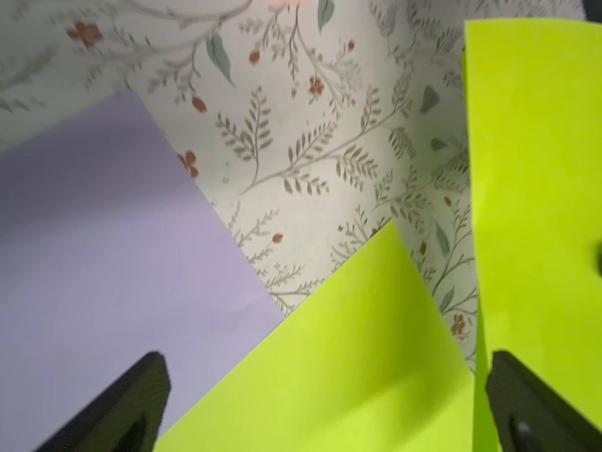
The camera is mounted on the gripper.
Is the gripper to the left of the yellow-green paper near (565,200) in the image?
1: Yes
2: No
=> 1
Give the depth of the yellow-green paper near (565,200) relative to the camera.
1: 5.2 centimetres
2: 18.9 centimetres
3: 36.1 centimetres
4: 9.9 centimetres
=> 2
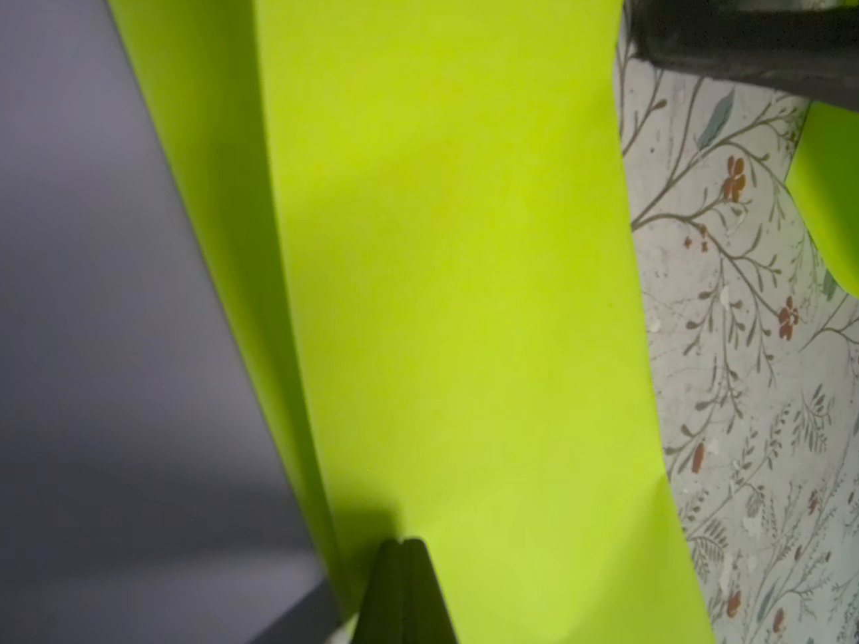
Give the depth of the green sheet near (405,160) relative to the camera.
1: 7.9 centimetres
2: 16.5 centimetres
3: 71.8 centimetres
4: 34.5 centimetres
=> 1
